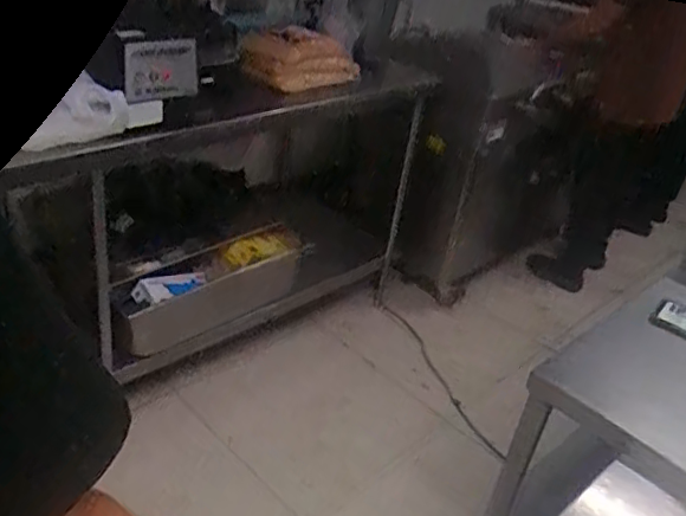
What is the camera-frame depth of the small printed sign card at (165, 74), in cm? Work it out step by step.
Opposite edges: (124, 70), (197, 70)
Actual size across the line of sight ≈ 15.2 cm
Apparent size = 197 − 124 = 73 px
Focal length ≈ 680 px
Distance from the camera = focal length × actual size ÷ apparent size = 680 × 15.2 ÷ 73 = 141.6 cm
